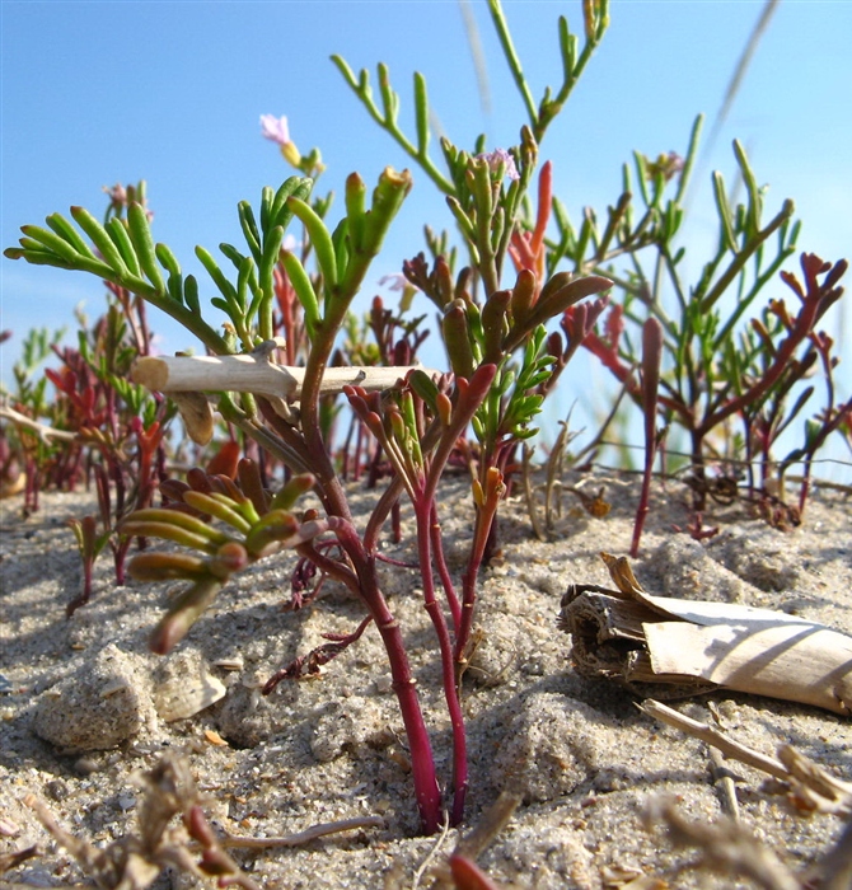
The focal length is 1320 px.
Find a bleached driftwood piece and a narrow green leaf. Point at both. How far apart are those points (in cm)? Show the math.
Bleached driftwood piece: pixel (247, 379), depth ≈ 28.3 cm
Narrow green leaf: pixel (318, 239), depth ≈ 27.4 cm
Offset in the image plane ≈ 3.3 cm
Depth offset = 28.3 - 27.4 = 0.9 cm
Distance = sqrt(offset in the image plane^2 + depth offset^2) = sqrt(3.3^2 + 0.9^2) = 3.4 cm
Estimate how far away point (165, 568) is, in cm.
25.6
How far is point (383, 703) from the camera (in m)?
0.37
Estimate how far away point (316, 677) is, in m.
0.38
